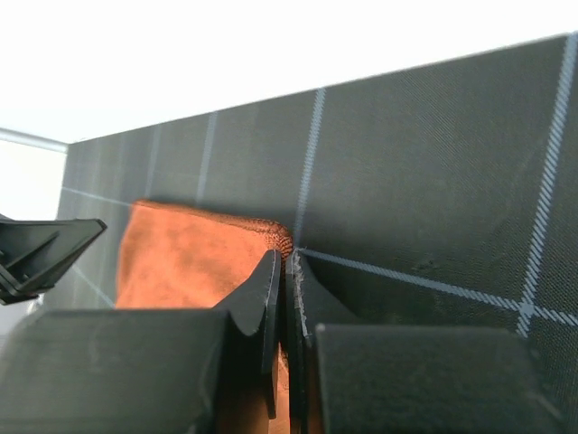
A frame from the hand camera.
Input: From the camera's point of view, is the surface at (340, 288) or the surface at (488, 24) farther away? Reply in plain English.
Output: Between the surface at (488, 24) and the surface at (340, 288), the greater distance from the camera belongs to the surface at (340, 288).
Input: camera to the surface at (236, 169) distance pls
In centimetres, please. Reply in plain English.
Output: In camera coordinates, the surface at (236, 169) has a depth of 22.9 centimetres.
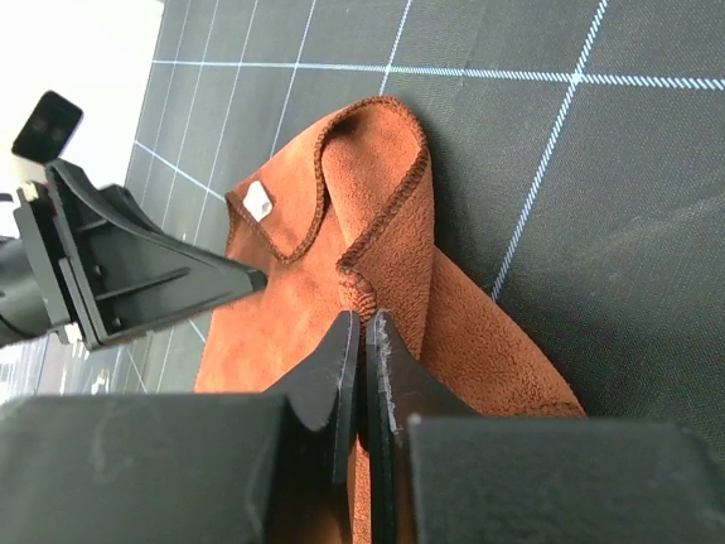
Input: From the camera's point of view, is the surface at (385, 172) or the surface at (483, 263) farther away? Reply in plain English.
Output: Between the surface at (483, 263) and the surface at (385, 172), the greater distance from the camera belongs to the surface at (385, 172).
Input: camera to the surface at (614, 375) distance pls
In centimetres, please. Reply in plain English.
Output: In camera coordinates, the surface at (614, 375) has a depth of 14.4 centimetres.
